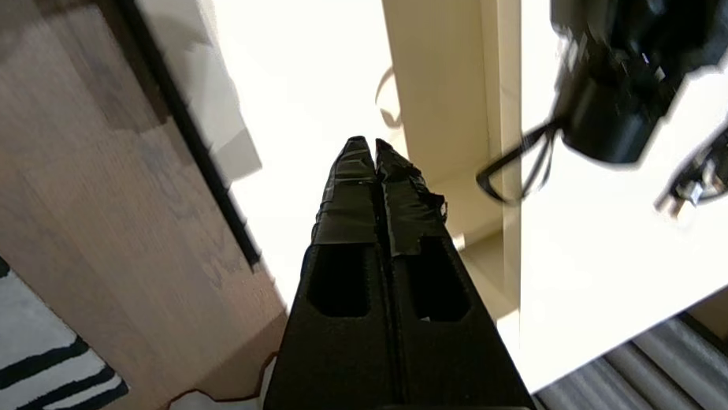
the spot at (152, 277) further than 0.34 metres from cam
Reply YES or NO.
=> YES
Under 0.15 metres from the camera, the spot at (581, 241)? Reply YES or NO.
=> NO
What's the 3D distance the spot at (576, 224) to the spot at (581, 241)?
=> 0.021 metres
